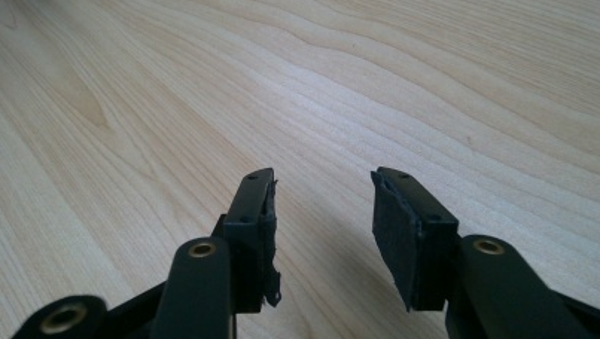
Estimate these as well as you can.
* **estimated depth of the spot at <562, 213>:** 12 centimeters
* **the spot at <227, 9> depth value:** 20 centimeters
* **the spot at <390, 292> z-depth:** 12 centimeters
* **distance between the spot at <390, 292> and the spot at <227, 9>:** 19 centimeters
